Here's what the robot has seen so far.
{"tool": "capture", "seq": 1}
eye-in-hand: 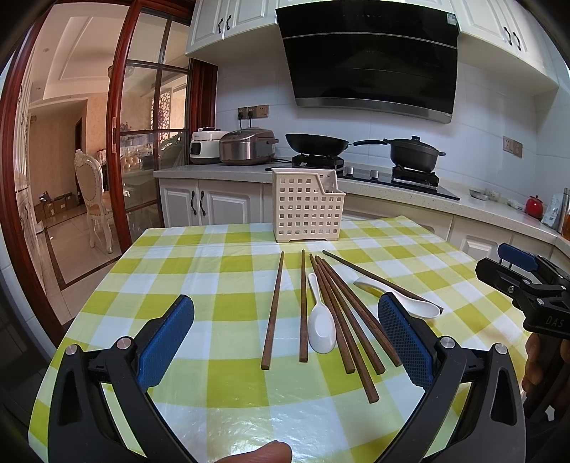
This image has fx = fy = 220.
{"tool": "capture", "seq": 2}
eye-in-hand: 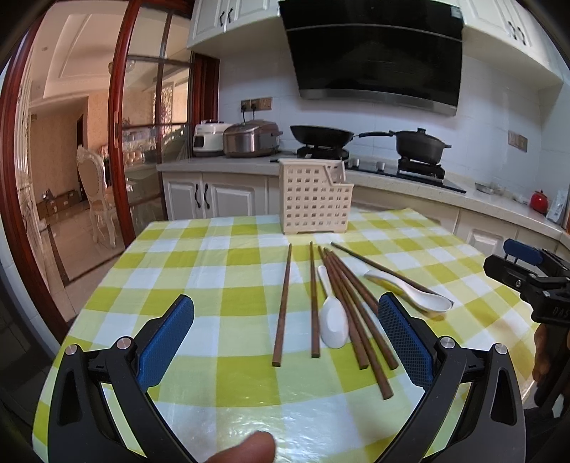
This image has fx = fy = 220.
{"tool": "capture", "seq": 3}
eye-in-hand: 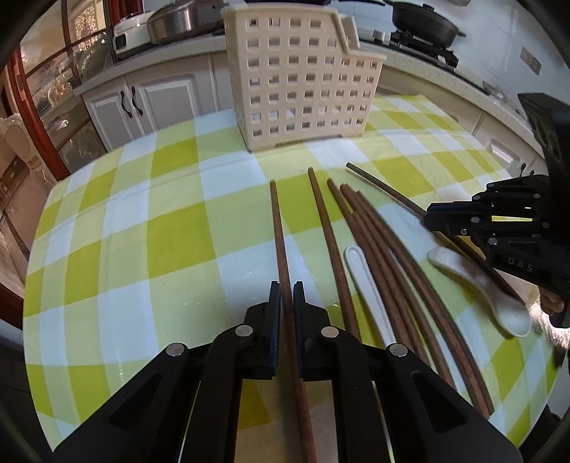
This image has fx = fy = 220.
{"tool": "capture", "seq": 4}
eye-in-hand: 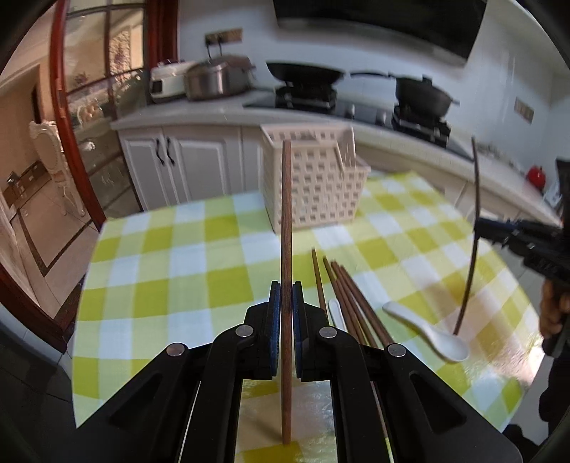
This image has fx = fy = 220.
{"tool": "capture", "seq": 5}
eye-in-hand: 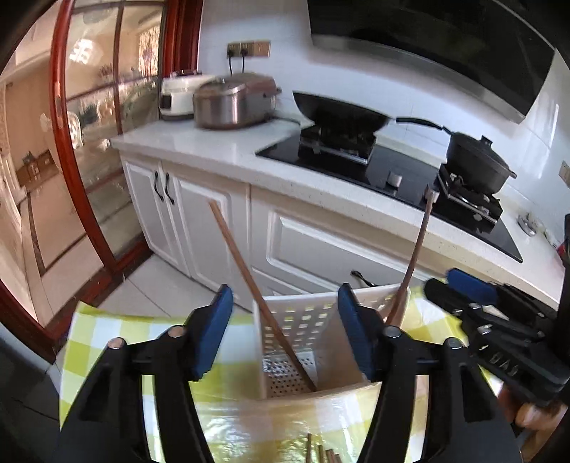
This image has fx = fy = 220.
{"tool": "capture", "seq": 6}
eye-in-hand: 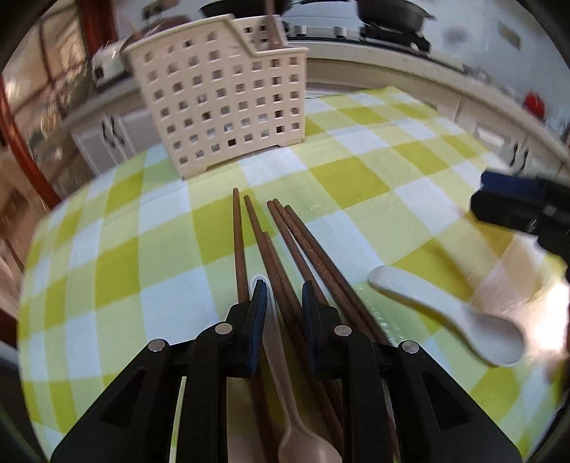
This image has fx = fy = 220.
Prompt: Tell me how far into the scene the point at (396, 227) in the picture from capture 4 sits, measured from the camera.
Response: 14.5 in

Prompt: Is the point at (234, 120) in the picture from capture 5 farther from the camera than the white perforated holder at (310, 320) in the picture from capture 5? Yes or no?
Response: yes

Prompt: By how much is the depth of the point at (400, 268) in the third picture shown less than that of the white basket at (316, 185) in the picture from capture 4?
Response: 5.9 in

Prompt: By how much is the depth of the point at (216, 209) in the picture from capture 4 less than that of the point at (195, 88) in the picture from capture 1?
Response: 37.1 in

